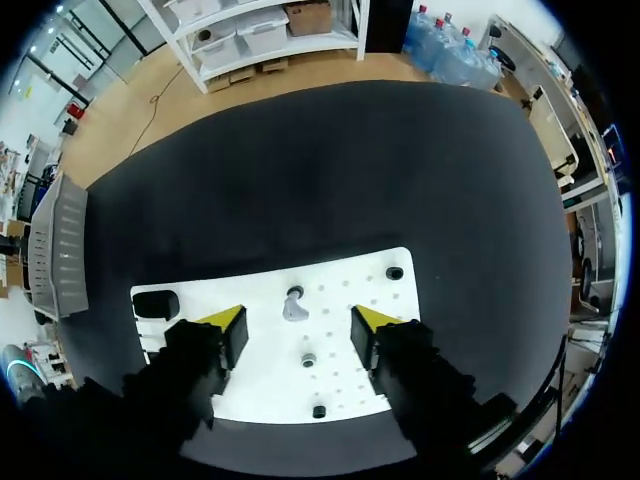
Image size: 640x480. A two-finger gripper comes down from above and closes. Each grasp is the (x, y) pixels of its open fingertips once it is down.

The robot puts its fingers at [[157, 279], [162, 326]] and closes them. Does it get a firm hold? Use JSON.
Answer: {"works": true}

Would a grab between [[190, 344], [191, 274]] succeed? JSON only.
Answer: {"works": false, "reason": "misses"}

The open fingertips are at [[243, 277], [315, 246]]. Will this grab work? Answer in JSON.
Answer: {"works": false, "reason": "misses"}

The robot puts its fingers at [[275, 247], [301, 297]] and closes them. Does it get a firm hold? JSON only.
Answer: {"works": false, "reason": "finger_hits_object"}

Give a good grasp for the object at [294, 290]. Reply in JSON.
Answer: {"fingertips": [[274, 309], [319, 291]]}

